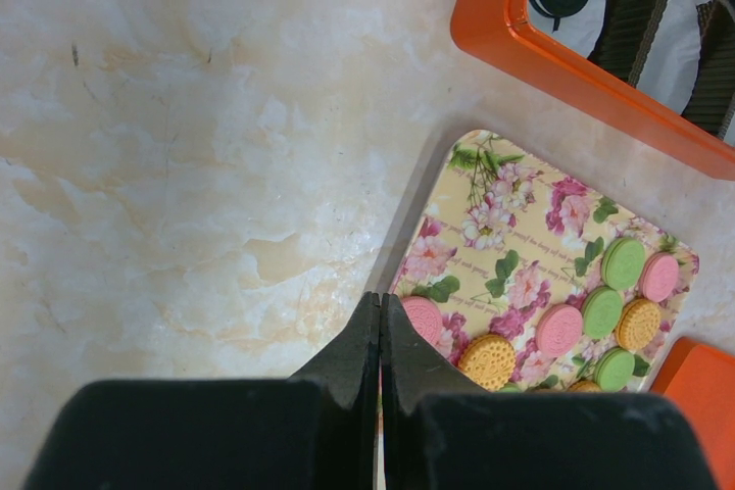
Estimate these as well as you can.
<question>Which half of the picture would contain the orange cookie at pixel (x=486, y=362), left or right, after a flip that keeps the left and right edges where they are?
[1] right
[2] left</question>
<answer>[1]</answer>
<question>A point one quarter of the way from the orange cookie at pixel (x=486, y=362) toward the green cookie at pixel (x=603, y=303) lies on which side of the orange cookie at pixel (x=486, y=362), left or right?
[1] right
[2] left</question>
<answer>[1]</answer>
